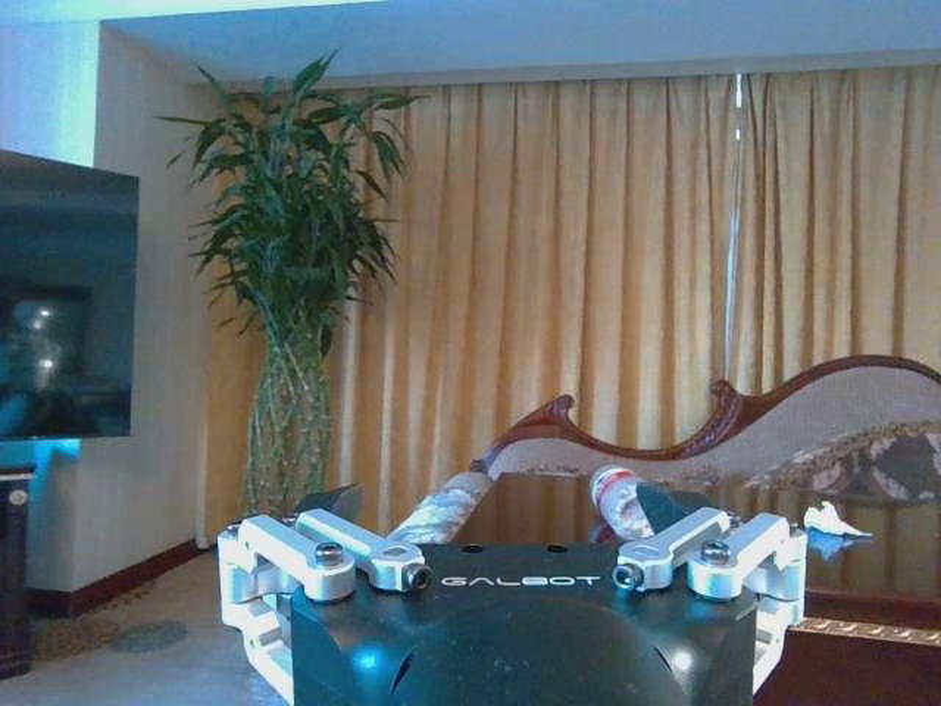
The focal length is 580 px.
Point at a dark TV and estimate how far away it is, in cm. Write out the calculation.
Location: (66, 214)
Endpoints: (69, 165), (69, 437)
Span in pixels = 437 - 165 = 272 px
Actual span ≈ 93.1 cm
Depth = focal length × actual span / span in pixels = 580 × 93.1 / 272 = 198.5 cm
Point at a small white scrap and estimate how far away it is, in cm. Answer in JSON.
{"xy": [821, 518], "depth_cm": 69.3}
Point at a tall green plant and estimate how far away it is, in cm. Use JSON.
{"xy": [296, 239], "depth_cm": 206.3}
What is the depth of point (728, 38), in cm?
223.7
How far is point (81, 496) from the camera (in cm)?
219.1
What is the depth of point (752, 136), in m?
2.569
